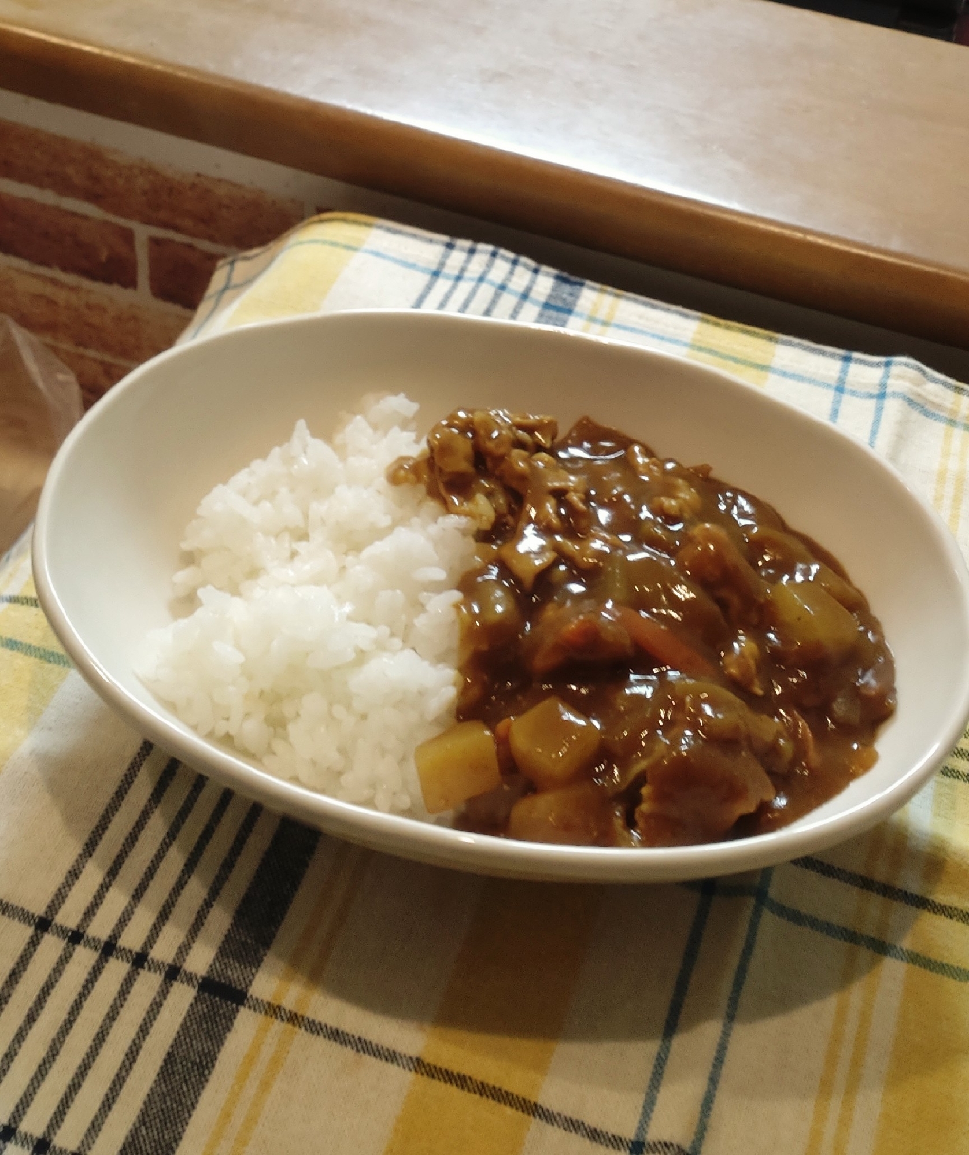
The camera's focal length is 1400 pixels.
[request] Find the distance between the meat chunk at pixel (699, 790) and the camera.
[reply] About 31.1 cm.
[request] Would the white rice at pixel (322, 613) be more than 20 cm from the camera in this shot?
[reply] Yes
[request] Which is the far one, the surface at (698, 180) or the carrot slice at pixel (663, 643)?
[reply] The surface at (698, 180) is deeper.
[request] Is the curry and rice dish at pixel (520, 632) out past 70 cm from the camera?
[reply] No
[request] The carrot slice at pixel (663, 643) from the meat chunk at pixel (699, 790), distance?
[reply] approx 4.4 cm
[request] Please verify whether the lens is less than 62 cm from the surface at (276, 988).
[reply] Yes
